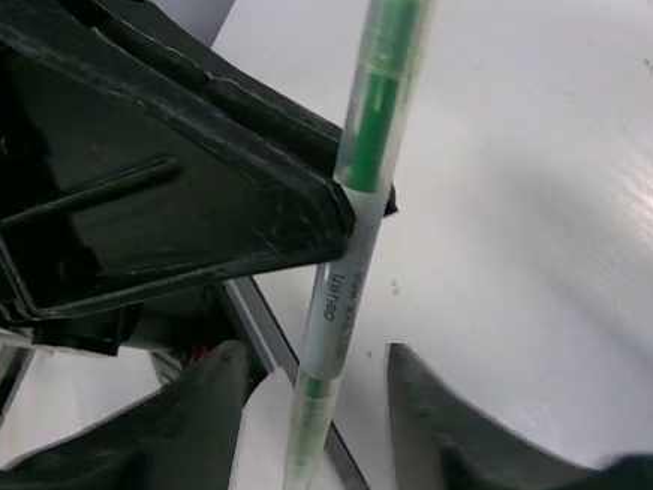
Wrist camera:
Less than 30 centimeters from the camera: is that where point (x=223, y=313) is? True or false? False.
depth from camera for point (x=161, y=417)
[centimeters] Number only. 9.4
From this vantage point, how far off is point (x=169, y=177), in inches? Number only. 4.8
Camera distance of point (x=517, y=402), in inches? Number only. 10.0
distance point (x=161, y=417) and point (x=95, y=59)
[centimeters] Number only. 7.0
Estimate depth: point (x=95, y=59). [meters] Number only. 0.117
